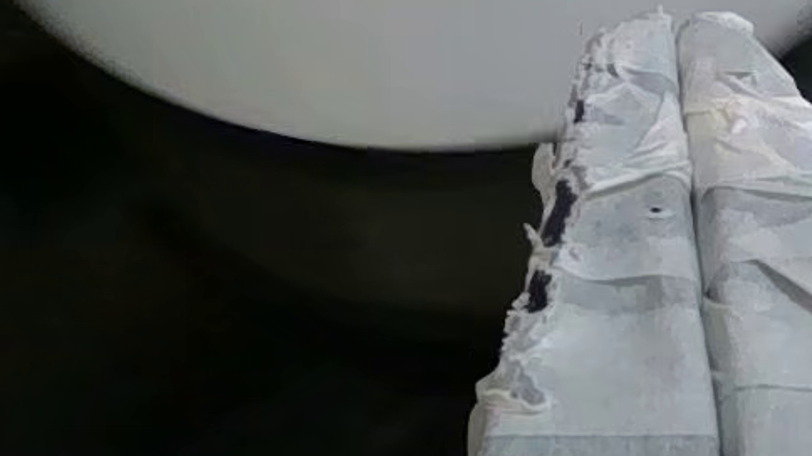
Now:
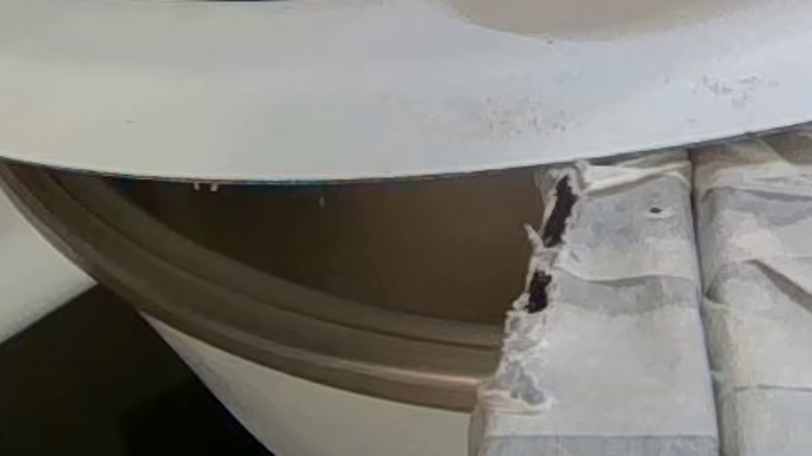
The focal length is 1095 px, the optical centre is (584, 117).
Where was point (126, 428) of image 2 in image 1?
out of view
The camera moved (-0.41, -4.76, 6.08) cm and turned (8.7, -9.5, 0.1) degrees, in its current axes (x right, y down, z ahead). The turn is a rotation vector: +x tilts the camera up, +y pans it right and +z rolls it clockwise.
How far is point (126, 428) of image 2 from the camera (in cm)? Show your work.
Same point in image 1: out of view, so can't triangulate
Depth by eye ≈ 29.1 cm
